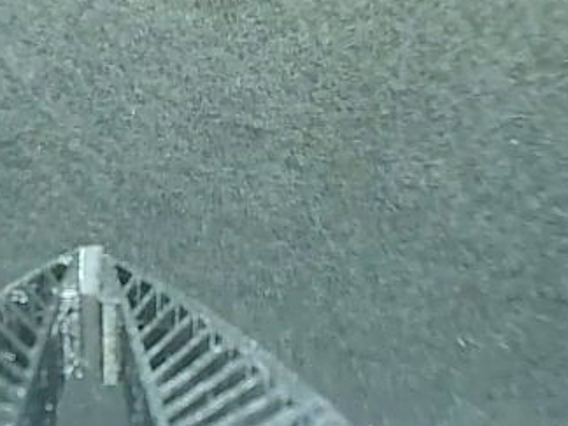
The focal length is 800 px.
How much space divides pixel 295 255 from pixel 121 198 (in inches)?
1.63

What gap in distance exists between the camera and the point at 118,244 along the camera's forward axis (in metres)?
0.181

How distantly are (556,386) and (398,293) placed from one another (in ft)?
0.123

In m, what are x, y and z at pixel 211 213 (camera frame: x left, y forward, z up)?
(0.016, 0.182, 0.000)

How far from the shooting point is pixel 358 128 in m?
0.184

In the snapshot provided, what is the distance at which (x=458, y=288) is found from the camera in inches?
7.27

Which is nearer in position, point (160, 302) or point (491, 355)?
point (160, 302)

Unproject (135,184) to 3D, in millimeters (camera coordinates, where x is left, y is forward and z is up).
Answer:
(34, 181, 6)

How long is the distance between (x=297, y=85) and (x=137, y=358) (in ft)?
0.310

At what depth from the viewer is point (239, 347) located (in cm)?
10.6

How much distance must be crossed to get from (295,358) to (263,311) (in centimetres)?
1.2

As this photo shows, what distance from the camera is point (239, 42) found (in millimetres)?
183

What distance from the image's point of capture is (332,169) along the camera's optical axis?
0.184 meters

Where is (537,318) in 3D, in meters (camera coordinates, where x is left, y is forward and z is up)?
(-0.054, 0.185, -0.022)

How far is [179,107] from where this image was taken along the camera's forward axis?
0.182 m

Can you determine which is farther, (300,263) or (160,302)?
(300,263)

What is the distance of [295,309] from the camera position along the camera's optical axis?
183mm

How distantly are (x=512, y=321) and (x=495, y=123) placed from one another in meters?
0.043

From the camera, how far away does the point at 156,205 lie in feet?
0.595
